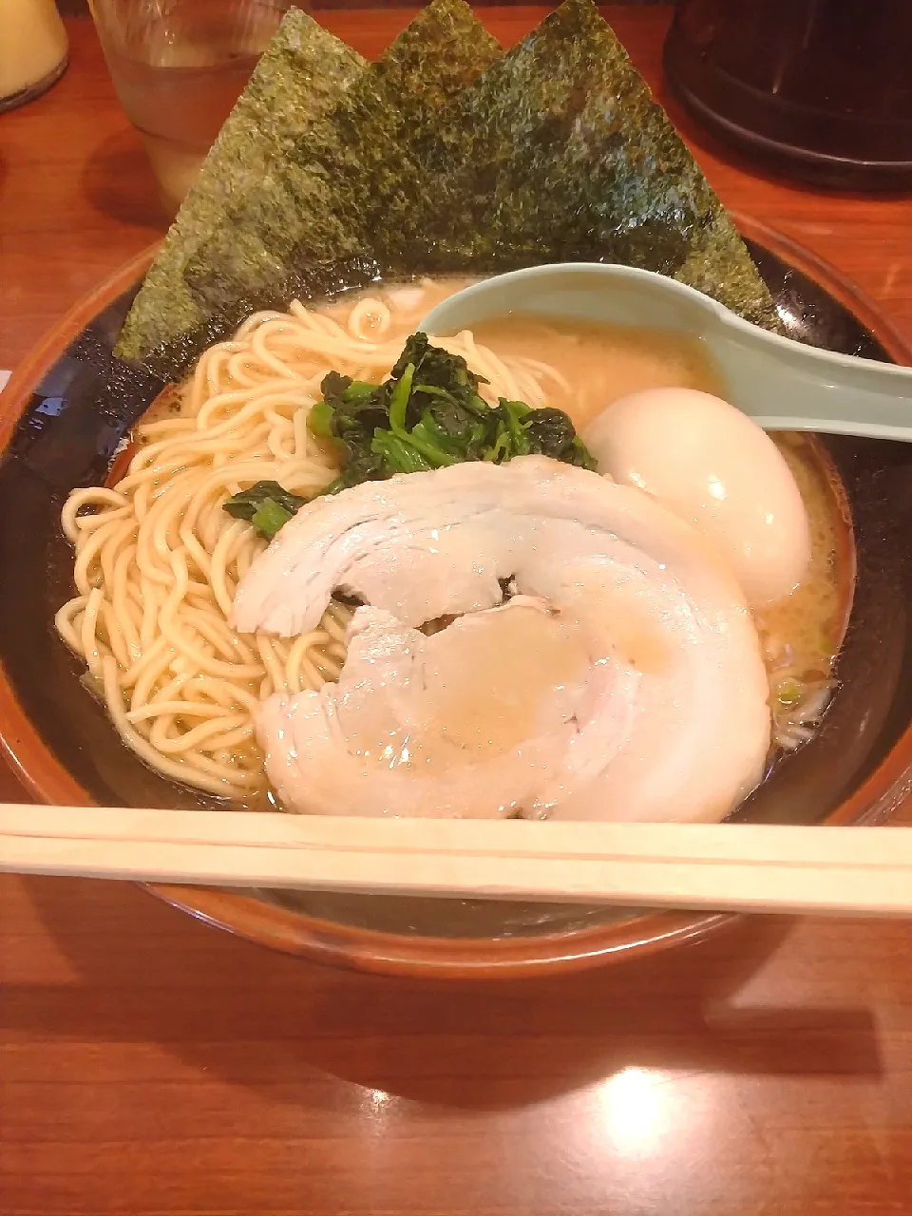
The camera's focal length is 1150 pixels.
(1) From this vantage point, how far off is the cooked green vegetable located at (415, 428)?
Solution: 24.7 cm
(2) At what distance from the camera does the marinated soft-boiled egg appear?
Solution: 23.5 cm
(3) I'm curious how long the cooked green vegetable located at (415, 428) is.
Solution: 7.6 cm
(4) So how far is the chashu pork slice located at (559, 651) from the cooked green vegetable located at (415, 428)?
Solution: 6.3 cm
(5) Determine the length of the marinated soft-boiled egg.
Solution: 5.1 cm
(6) What size is the chashu pork slice along its longest edge?
Solution: 10.0 cm
